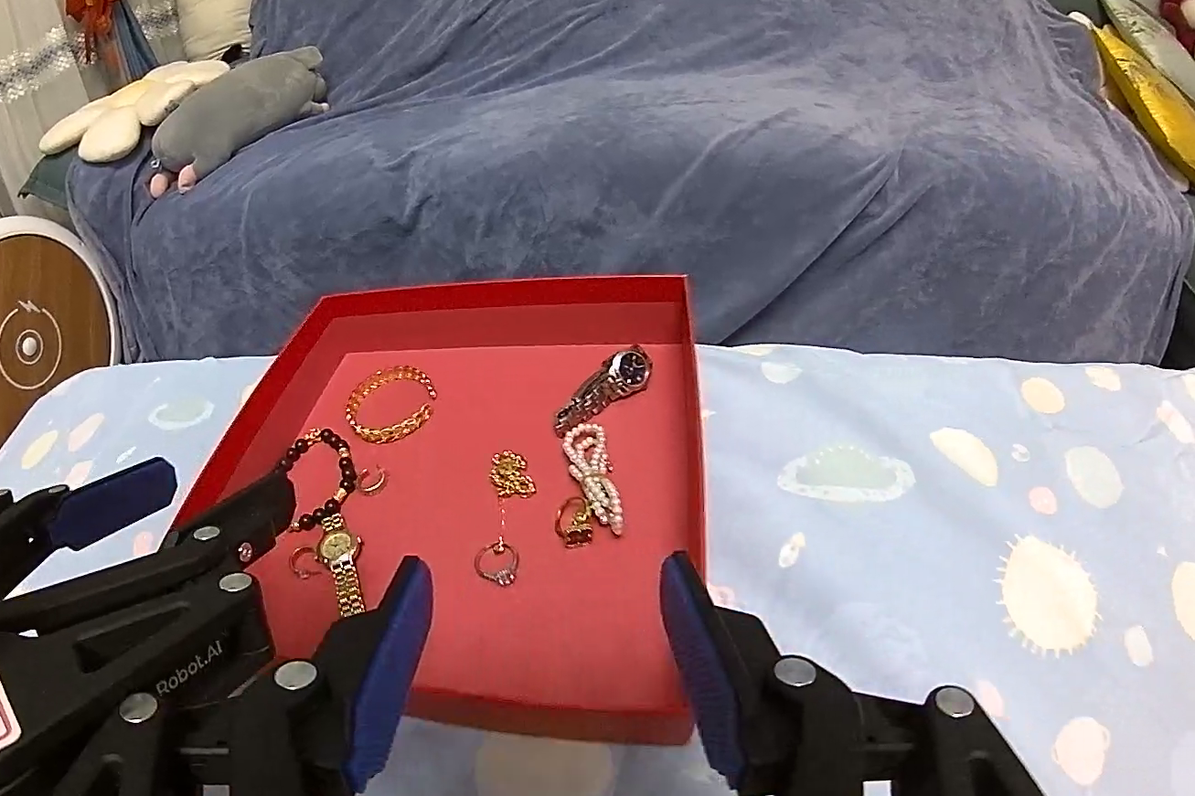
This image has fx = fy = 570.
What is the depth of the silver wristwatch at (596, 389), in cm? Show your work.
Actual size ≈ 6.2 cm
Endpoints: (556, 413), (650, 359)
Size in pixels = √((650 - 556)² + (413 - 359)²) = 108 px
Distance from the camera = focal length × actual size / size in pixels = 570 × 6.2 / 108 = 32.7 cm
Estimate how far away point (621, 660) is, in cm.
20.8
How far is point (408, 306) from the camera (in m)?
0.35
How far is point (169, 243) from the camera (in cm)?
88.6
